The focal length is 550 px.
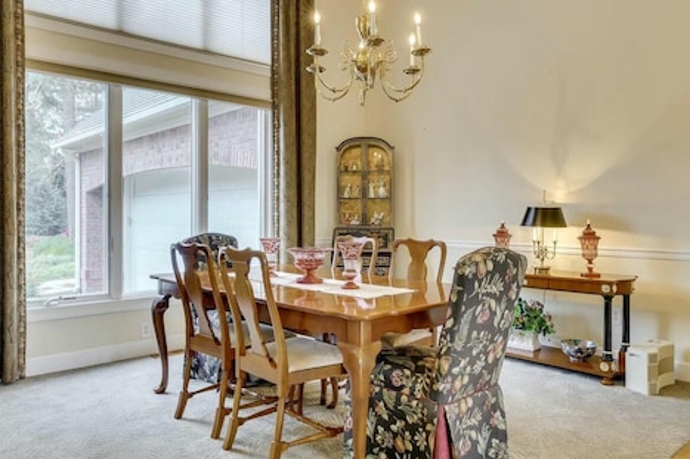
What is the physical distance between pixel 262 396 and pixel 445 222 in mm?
2695

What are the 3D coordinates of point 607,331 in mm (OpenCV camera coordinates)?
(1871, 725, 3868)

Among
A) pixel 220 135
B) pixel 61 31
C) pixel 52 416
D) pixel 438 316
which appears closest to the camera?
pixel 438 316

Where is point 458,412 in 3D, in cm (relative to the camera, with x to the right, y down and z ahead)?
(47, 75, 223)

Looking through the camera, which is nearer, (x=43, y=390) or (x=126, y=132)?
(x=43, y=390)

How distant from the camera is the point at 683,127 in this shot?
3770 mm

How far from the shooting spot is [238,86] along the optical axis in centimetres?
497

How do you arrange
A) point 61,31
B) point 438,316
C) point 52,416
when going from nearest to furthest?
point 438,316 < point 52,416 < point 61,31

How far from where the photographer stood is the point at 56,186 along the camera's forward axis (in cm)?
407

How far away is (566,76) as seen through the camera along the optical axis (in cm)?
436

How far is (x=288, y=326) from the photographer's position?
2454 mm

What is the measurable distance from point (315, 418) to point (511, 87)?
3.26 meters

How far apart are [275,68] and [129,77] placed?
1.35m

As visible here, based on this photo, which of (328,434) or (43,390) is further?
(43,390)

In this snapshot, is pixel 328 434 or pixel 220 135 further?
pixel 220 135

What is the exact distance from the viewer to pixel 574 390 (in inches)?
140

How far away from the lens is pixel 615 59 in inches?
161

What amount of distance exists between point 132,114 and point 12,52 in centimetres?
99

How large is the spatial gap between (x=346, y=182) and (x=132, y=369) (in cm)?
274

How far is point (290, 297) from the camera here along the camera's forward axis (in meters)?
2.57

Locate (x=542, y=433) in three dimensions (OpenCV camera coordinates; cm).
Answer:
(103, 106, 285)

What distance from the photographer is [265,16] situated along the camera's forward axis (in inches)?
202

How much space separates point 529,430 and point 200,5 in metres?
4.19
